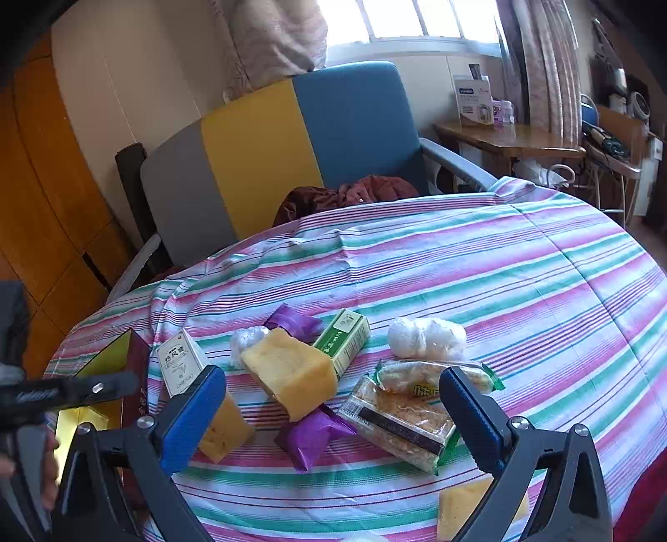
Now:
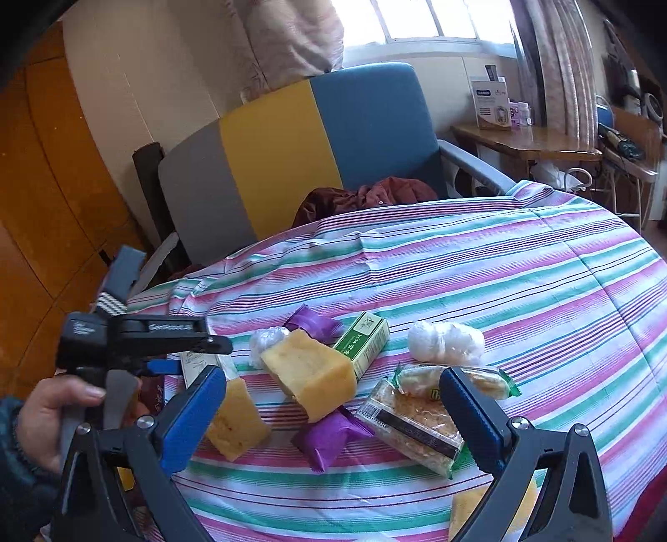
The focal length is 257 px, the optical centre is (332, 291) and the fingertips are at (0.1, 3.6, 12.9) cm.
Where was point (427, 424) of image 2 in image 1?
[410, 421]
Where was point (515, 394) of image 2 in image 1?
[499, 388]
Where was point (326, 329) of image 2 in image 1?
[306, 327]
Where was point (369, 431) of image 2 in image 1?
[351, 429]
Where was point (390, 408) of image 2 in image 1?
[372, 405]
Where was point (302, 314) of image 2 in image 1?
[281, 313]
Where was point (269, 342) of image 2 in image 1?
[249, 342]
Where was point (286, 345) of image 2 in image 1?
[266, 344]
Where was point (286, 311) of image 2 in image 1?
[266, 310]
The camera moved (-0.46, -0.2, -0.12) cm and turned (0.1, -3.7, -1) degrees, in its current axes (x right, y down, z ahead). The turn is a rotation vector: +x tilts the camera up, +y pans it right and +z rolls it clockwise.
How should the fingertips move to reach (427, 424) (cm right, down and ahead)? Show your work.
Same point in image 1: (410, 421)
Lens distortion: too large to triangulate
Estimated depth ≈ 17.5 cm
Right of the camera ≈ 7.6 cm
Down from the camera ≈ 10.6 cm
From the fingertips = (right, down, depth) - fingertips = (7.6, 10.6, 17.5) - (0.1, 3.6, 12.9) = (7.5, 7.0, 4.6) cm
Between the fingers? no
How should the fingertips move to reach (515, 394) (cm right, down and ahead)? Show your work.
Same point in image 1: (499, 388)
Lens distortion: too large to triangulate
Estimated depth ≈ 14.6 cm
Right of the camera ≈ 13.9 cm
Down from the camera ≈ 7.8 cm
From the fingertips = (right, down, depth) - fingertips = (13.9, 7.8, 14.6) - (0.1, 3.6, 12.9) = (13.8, 4.2, 1.7) cm
Between the fingers? no
